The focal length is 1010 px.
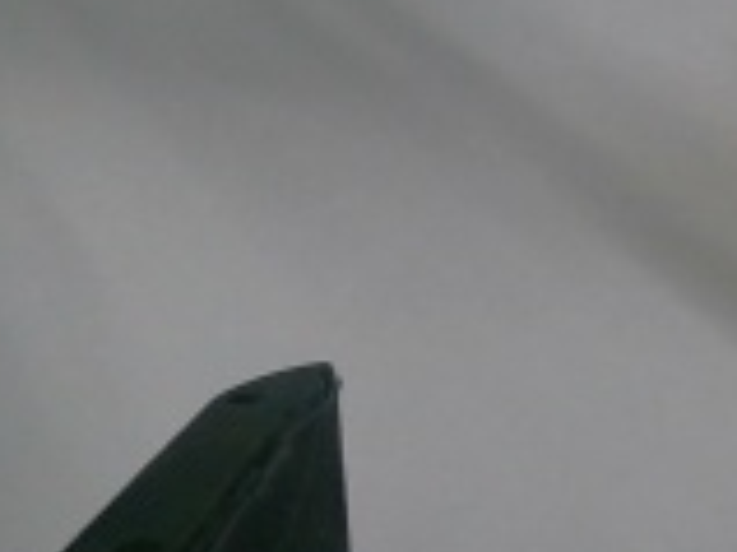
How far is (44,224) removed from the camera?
0.250m

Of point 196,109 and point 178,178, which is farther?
point 196,109

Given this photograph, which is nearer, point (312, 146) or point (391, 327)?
point (391, 327)

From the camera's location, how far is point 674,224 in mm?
229

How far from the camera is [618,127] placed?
0.260 metres

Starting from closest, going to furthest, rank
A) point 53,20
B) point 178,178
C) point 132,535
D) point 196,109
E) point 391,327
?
point 132,535, point 391,327, point 178,178, point 196,109, point 53,20

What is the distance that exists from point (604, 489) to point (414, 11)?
0.179 m

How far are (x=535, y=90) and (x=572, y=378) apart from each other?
0.104 m

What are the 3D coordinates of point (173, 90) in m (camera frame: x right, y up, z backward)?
(-0.048, 0.048, -0.288)

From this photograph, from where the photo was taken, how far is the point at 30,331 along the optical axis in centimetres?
22.5

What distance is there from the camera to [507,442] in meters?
0.188

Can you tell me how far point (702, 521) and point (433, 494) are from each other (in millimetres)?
49

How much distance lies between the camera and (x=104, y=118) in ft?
0.923

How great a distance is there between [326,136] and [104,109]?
0.195ft

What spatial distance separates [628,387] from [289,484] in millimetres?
130

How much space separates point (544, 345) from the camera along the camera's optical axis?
20.6 cm

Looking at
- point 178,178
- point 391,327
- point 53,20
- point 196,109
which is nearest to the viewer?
point 391,327

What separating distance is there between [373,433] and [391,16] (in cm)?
15.6

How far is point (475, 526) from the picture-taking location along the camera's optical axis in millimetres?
176

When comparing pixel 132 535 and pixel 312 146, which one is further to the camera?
pixel 312 146

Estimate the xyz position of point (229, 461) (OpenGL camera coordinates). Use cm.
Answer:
(-1.0, -1.4, -7.6)

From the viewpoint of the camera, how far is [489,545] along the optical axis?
172 millimetres

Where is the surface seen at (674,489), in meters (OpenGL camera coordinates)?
(0.056, -0.039, -0.176)
